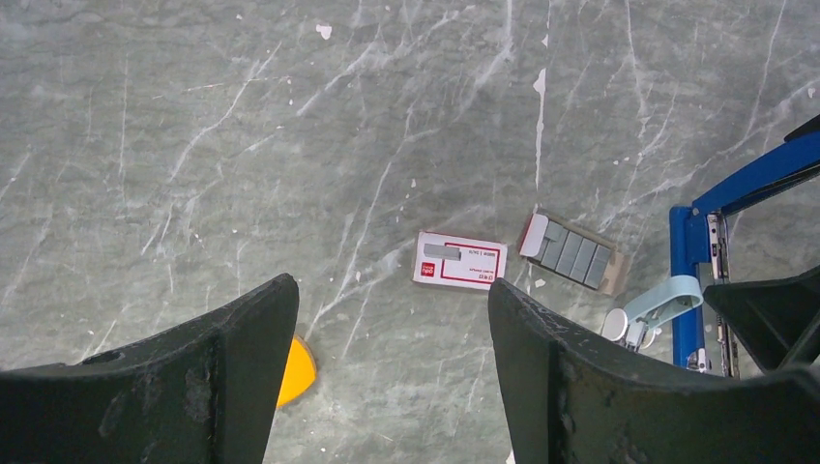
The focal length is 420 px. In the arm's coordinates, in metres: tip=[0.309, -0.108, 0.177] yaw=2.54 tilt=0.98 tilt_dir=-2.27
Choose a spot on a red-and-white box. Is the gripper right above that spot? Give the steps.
Red-and-white box: pixel (459, 261)
Going straight down, the gripper lands at: (366, 276)
Offset right in the picture ≈ 0.068 m
Offset up in the picture ≈ 0.012 m
Picture right, in the arm's axes = (cos(yaw), sin(yaw)) = (cos(2.54), sin(2.54)) = (-0.824, 0.566)
Picture up, in the arm's axes = (-sin(yaw), cos(yaw)) = (-0.566, -0.824)
Move = offset right × picture right + offset up × picture up = 0.068 × (-0.824, 0.566) + 0.012 × (-0.566, -0.824) = (-0.063, 0.029) m
Target = tip + move = (0.309, -0.108) + (-0.063, 0.029) = (0.246, -0.079) m
Length of the move = √((-0.063)² + 0.029²) = 0.069 m
Lined up (within 0.02 m)? 0.069 ≥ 0.02, so no
